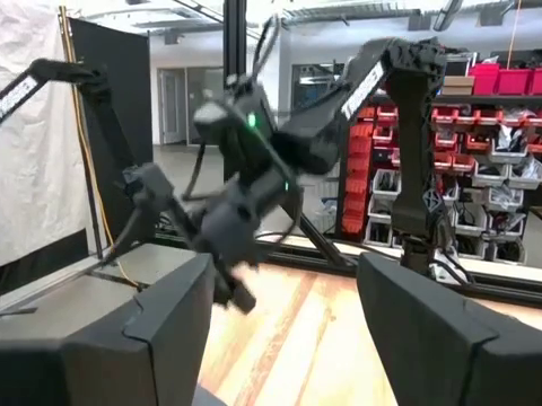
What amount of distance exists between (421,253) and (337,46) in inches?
177.62

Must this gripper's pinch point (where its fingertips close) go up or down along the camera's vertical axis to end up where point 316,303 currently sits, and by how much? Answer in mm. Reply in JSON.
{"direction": "down", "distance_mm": 149}

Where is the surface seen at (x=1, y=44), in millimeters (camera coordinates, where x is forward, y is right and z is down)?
(1799, -1424, -840)

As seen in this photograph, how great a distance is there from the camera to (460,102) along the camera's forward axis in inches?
76.90

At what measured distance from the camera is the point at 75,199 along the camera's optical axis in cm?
239.3

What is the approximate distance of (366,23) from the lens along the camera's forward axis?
14.670ft

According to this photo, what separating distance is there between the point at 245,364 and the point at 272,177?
0.247 metres

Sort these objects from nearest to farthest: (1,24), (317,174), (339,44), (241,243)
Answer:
(241,243)
(317,174)
(1,24)
(339,44)

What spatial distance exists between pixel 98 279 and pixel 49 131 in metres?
1.046

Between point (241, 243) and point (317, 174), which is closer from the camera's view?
point (241, 243)

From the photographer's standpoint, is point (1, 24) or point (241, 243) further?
point (1, 24)

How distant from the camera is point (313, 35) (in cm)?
468.2

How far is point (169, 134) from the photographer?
5020 millimetres

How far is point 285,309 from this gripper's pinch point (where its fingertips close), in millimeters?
502

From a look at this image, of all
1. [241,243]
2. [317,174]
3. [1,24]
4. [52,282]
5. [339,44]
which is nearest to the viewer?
[241,243]

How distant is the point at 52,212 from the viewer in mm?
2242

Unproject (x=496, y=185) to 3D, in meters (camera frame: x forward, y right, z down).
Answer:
(1.960, 1.178, -0.092)

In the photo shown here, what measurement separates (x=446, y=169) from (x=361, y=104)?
184.8 cm

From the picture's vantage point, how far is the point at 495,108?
1.917 m

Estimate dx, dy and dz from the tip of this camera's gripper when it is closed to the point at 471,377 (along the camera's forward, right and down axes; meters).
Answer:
(-0.050, 0.029, 0.009)

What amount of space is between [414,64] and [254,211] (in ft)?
1.071

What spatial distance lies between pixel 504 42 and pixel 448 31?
1.824ft

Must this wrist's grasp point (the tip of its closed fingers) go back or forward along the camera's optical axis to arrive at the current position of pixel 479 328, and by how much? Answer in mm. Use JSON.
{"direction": "back", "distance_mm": 47}

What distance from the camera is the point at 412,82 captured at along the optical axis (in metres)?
0.539

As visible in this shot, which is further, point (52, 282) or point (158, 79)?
point (158, 79)

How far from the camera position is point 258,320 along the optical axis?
55.2cm

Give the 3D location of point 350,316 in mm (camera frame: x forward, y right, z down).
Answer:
(573, 123, 178)
